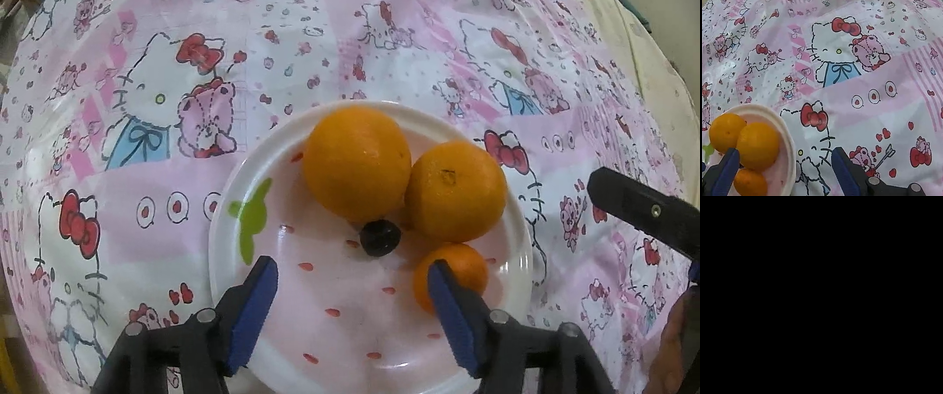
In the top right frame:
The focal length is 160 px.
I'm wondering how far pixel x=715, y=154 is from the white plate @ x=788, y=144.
158 mm
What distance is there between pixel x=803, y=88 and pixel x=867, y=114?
97 mm
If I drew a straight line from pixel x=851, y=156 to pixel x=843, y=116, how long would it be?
47 mm
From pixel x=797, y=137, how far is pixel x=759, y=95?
104 mm
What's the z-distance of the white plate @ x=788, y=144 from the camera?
179 mm
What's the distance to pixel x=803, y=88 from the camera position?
222 mm
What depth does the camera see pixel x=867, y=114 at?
174 mm
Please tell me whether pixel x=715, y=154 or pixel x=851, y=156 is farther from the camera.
pixel x=715, y=154
